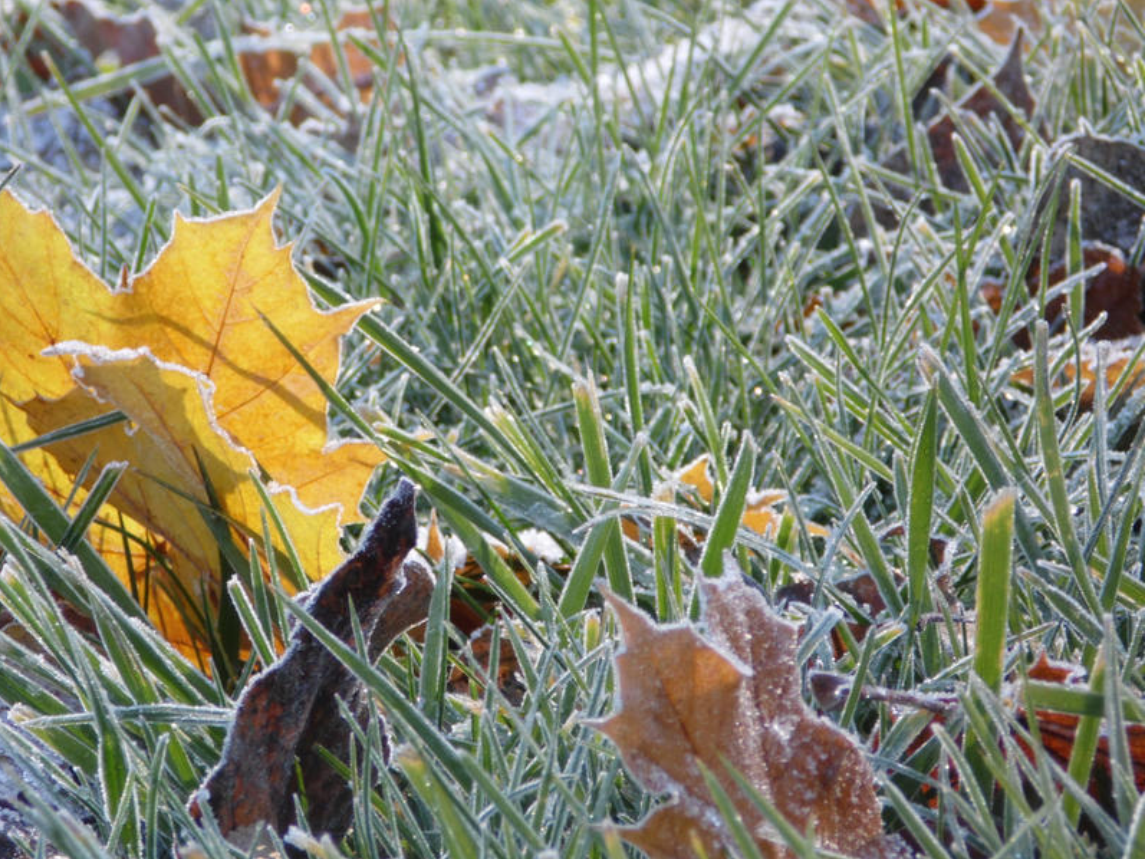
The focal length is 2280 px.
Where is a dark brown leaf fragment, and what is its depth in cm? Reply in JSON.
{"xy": [319, 690], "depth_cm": 41.9}
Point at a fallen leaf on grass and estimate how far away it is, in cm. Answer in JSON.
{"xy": [163, 344], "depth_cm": 47.3}
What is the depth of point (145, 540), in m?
0.477
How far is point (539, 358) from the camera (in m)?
0.558
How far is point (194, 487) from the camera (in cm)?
46.2
